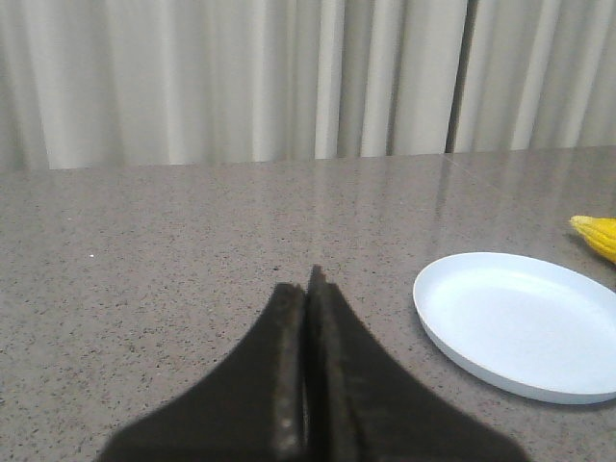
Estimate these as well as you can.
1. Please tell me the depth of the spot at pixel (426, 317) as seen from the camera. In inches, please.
15.4 inches.
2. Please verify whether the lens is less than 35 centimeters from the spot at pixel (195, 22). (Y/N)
N.
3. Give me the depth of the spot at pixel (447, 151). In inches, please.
34.1 inches.
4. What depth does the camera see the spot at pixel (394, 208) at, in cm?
61.4 centimeters.
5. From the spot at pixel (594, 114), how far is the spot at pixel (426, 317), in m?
0.717 meters.
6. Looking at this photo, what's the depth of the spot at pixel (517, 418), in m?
0.310 meters.
